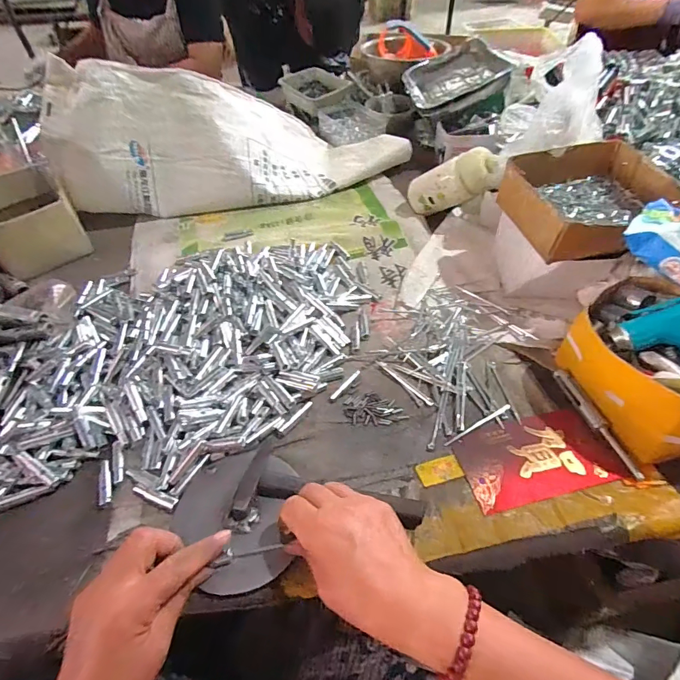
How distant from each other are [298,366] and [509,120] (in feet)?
1.768

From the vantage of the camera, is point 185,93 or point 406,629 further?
point 185,93

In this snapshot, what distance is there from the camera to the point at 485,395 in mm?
482

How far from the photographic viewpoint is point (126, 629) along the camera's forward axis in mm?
291

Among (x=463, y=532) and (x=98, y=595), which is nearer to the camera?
(x=98, y=595)

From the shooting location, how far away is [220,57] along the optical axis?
1383 millimetres

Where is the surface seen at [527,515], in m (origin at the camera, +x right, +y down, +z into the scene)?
(0.176, 0.165, 0.389)

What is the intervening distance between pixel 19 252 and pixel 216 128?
1.191 ft

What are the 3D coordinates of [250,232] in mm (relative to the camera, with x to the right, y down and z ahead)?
(-154, -185, 714)

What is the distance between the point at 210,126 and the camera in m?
0.694

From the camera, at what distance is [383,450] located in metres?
0.444

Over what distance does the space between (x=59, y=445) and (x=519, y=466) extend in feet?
1.587

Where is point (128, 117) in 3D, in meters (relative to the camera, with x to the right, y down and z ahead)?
(-0.333, -0.349, 0.651)

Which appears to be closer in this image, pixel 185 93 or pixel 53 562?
pixel 53 562

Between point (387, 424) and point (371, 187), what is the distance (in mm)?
526

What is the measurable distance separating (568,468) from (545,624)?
490mm

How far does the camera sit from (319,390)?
0.495 m

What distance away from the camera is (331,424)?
1.542 ft

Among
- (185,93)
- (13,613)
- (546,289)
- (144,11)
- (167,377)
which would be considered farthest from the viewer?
(144,11)

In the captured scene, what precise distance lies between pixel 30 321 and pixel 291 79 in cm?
91.4

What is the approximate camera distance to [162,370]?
0.504 metres

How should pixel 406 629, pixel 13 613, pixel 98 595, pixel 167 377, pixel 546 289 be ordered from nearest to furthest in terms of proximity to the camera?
pixel 406 629 → pixel 98 595 → pixel 13 613 → pixel 167 377 → pixel 546 289

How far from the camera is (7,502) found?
1.365 ft
